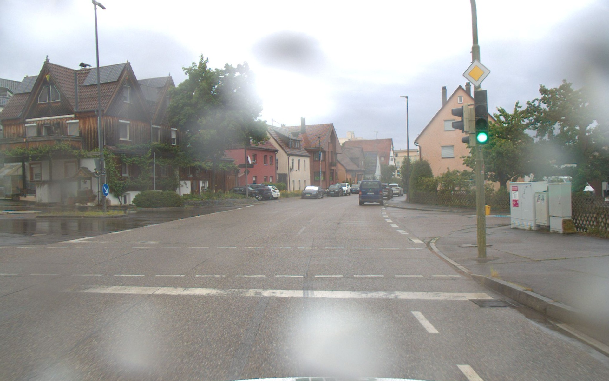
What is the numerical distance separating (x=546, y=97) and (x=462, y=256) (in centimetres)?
2657

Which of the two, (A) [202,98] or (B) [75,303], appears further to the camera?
(A) [202,98]

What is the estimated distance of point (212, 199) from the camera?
3731cm

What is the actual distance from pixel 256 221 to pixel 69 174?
65.0 feet

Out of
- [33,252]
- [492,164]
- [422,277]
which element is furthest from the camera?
[492,164]

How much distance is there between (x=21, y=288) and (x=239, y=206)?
30.0 meters

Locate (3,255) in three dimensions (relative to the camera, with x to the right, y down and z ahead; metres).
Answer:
(-6.74, 1.43, 11.27)

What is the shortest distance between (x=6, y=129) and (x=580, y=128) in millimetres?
39653

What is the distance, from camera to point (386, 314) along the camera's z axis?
6317 millimetres

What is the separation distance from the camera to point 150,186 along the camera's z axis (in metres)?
39.1

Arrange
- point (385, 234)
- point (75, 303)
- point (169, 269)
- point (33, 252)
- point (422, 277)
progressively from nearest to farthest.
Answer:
1. point (75, 303)
2. point (422, 277)
3. point (169, 269)
4. point (33, 252)
5. point (385, 234)

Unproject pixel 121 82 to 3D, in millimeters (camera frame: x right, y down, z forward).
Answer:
(-13480, -7162, 36787)

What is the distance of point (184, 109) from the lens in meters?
37.4

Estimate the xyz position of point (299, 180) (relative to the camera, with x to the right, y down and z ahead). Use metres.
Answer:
(-1.43, -0.94, 70.78)

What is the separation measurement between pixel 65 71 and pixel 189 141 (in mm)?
10015

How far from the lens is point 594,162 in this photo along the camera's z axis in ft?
97.6

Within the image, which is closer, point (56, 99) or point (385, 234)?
point (385, 234)

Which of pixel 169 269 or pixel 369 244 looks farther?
pixel 369 244

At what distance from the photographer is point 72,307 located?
6447 mm

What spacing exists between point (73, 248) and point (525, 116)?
112 feet

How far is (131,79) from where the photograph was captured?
37.6m

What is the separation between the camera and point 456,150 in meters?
52.5

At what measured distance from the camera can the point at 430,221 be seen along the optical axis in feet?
76.3
